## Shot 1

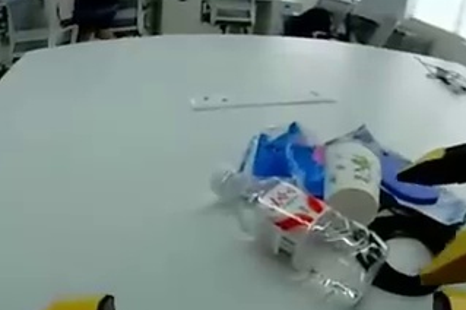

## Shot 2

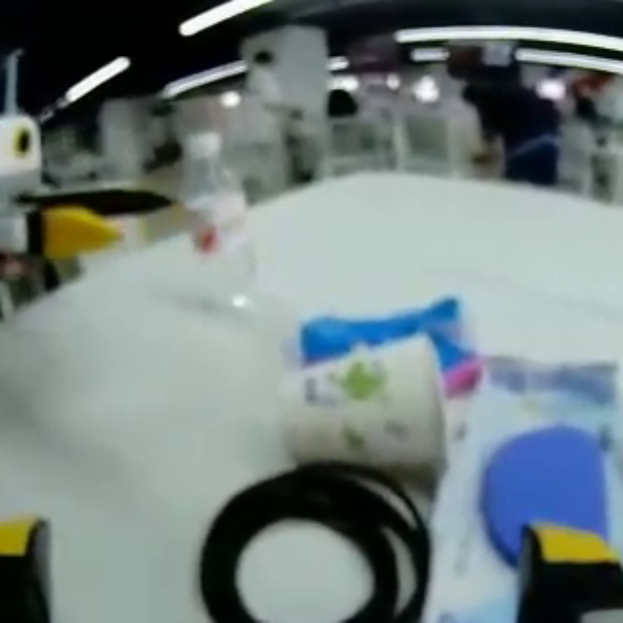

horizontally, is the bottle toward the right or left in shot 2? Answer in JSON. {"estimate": "left"}
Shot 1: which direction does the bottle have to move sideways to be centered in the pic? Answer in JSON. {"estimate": "left"}
